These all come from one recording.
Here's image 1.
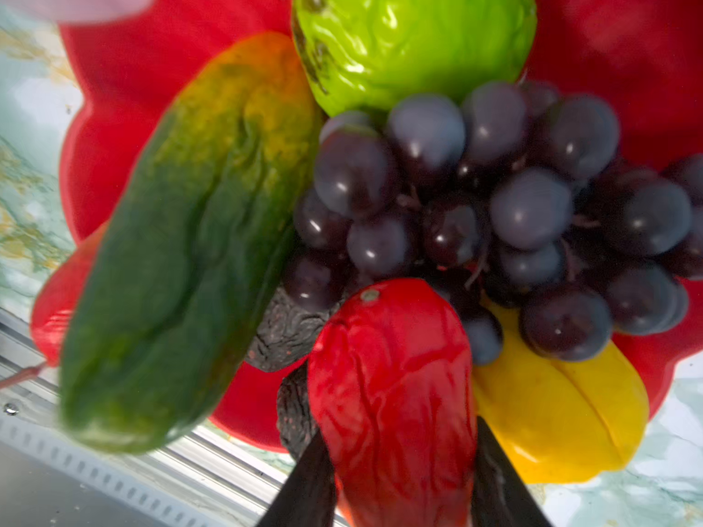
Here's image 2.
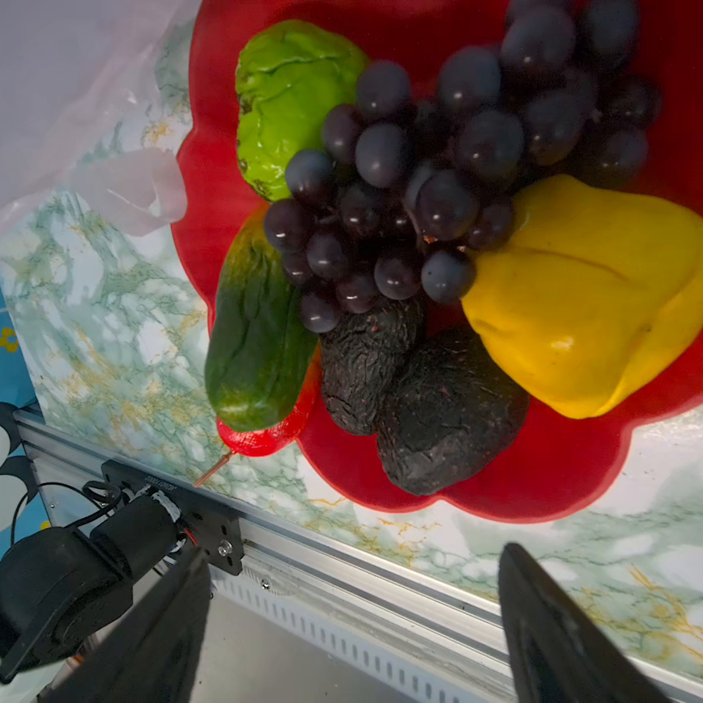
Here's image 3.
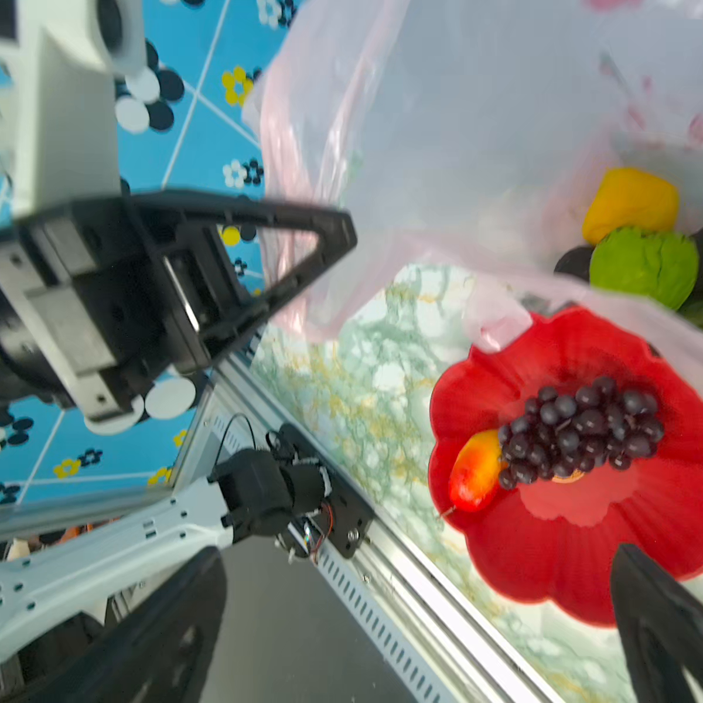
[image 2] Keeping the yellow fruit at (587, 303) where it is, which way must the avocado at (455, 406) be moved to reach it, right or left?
right
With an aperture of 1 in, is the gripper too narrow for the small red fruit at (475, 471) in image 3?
yes
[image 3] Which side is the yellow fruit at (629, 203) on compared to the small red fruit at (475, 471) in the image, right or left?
right
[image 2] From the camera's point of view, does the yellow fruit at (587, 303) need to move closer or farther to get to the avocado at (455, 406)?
farther
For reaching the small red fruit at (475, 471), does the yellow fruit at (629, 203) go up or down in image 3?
down
